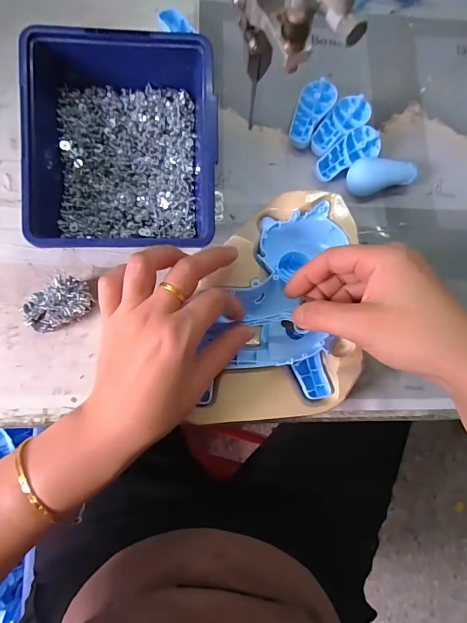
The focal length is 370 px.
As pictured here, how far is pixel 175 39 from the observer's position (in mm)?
291

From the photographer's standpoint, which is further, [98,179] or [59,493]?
[98,179]

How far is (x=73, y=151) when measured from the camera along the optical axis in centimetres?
32.1

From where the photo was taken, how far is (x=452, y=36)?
40.8 centimetres

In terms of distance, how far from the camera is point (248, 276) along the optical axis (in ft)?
0.97

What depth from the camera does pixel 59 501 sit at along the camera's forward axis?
8.73 inches

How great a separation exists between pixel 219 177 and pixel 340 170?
0.12m

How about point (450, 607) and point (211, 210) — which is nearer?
point (211, 210)

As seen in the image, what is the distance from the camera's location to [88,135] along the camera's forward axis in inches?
12.67

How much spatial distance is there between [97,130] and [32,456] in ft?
0.86

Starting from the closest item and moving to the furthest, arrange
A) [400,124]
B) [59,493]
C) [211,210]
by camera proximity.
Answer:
[59,493], [211,210], [400,124]

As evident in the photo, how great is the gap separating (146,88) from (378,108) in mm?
234

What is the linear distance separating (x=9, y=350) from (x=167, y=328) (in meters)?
0.18

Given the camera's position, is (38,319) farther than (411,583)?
No

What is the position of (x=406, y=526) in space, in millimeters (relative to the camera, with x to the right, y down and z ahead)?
(467, 581, 988)

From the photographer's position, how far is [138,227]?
0.33m

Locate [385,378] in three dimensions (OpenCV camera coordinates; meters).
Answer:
(0.140, 0.062, 0.340)

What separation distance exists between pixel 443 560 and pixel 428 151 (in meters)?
1.09

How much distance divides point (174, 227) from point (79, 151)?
10.2cm

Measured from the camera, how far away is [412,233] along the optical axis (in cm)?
36.2

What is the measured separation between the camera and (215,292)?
0.801ft

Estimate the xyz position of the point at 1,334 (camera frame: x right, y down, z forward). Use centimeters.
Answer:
(-19.9, 2.0, 32.0)

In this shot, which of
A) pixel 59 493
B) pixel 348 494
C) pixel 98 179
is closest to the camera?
pixel 59 493
